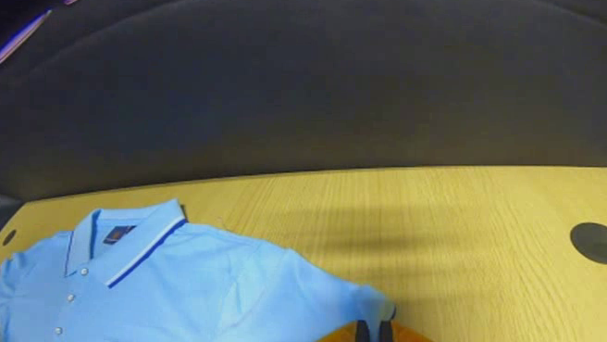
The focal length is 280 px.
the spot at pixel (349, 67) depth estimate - 202 millimeters
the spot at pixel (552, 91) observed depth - 162 millimeters
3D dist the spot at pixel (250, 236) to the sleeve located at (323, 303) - 95 millimeters
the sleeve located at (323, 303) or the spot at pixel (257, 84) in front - the sleeve located at (323, 303)
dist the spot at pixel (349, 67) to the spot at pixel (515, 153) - 195 millimeters
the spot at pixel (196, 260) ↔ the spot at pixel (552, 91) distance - 343 millimeters
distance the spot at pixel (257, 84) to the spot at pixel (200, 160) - 130 millimeters
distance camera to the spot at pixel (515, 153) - 228 millimeters
